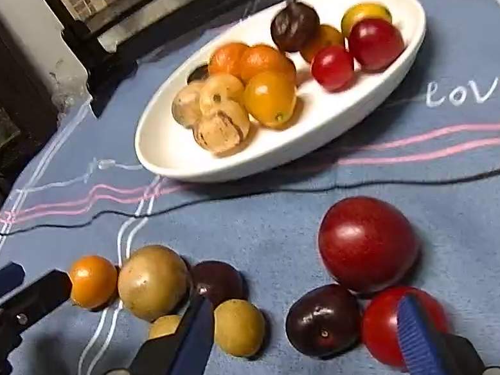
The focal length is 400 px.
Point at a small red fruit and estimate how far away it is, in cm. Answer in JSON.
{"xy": [380, 329], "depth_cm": 13.4}
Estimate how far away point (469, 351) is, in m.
0.086
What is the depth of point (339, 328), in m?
0.149
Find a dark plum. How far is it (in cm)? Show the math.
Location: (323, 319)
Edges: (288, 341), (360, 305)
Apparent span = √((360 − 288)² + (341 − 305)²) = 80 px
True span ≈ 3.3 cm
Distance = focal length × true span / apparent span = 400 × 3.3 / 80 = 16.5 cm
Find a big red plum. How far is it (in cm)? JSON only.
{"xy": [368, 244], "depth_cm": 14.9}
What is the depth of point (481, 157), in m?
0.187
